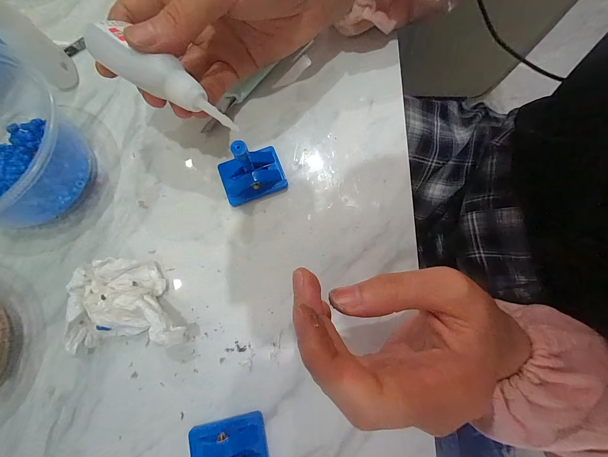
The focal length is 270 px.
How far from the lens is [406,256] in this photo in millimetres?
192

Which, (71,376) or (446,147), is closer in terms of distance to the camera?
(71,376)

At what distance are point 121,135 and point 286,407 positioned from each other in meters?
0.232

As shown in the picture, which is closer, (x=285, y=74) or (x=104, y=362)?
(x=104, y=362)

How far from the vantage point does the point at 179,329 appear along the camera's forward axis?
16.1 cm

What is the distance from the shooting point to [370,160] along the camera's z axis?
0.208 metres

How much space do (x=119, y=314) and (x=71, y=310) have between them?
0.028 m

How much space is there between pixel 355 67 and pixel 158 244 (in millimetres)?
209

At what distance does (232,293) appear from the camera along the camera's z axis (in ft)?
0.617

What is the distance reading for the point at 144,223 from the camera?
0.654 feet

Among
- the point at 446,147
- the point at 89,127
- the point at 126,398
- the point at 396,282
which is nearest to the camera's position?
the point at 396,282

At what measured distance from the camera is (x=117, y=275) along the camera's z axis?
18.5 centimetres

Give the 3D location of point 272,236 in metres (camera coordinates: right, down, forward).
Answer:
(-0.023, 0.006, 0.196)

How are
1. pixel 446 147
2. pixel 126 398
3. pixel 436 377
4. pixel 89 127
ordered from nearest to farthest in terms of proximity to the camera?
pixel 436 377, pixel 126 398, pixel 89 127, pixel 446 147

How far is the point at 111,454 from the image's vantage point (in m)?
0.166

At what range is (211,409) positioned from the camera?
0.565 ft

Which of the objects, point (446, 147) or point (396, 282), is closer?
point (396, 282)

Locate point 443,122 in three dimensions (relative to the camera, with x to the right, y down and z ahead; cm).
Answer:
(17.8, -13.5, 34.9)

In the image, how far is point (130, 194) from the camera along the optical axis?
8.02 inches

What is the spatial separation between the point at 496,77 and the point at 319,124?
0.796 metres

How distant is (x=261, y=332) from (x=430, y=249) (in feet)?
1.025

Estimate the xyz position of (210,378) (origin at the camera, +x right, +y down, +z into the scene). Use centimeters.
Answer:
(-6.0, 9.6, 17.5)

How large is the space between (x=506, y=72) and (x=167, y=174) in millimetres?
900
